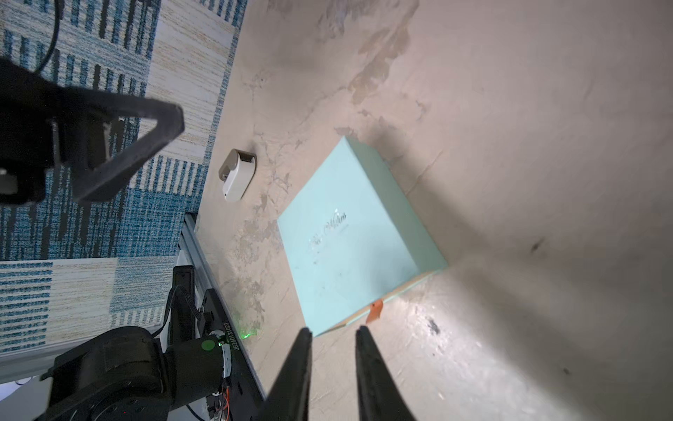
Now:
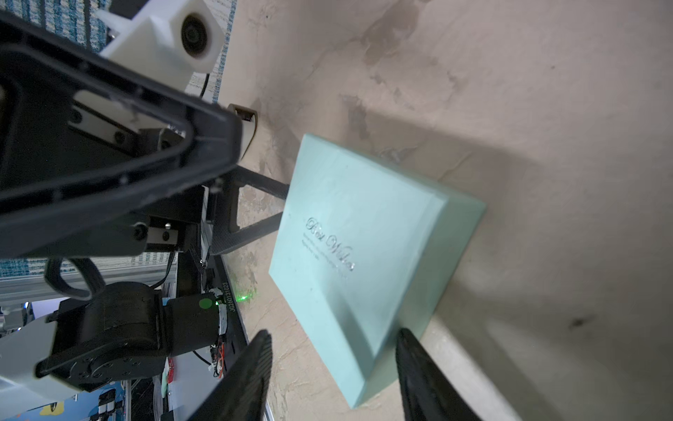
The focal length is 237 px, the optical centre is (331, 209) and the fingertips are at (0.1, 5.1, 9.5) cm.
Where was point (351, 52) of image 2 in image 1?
[340, 97]
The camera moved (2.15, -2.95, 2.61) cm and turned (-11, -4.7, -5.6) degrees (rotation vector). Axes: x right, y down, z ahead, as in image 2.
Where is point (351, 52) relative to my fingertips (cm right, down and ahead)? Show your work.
In image 1: (340, 97)
Lens distortion: small
With the camera's turn undone = (340, 97) rotated by (11, 4.7, 5.6) degrees = (377, 36)
Shift in x = 377 − 351 = 26 px
Pixels from centre = 377 − 331 = 46 px
Depth = (focal length × move right − pixels from centre × move ahead) / shift = (237 × 2.15 − 46 × 2.61) / 26 = (509.55 − 120.06) / 26 = 389.49 / 26 = 15.0 cm
Right of the camera ≈ 1.3 cm
Down from the camera ≈ -9.3 cm
From the fingertips = (right, down, depth) − fingertips = (1.3, -9.3, 15.0) − (0.1, 5.1, 9.5) = (1.2, -14.4, 5.5) cm
Is that point where the fingertips would close? no
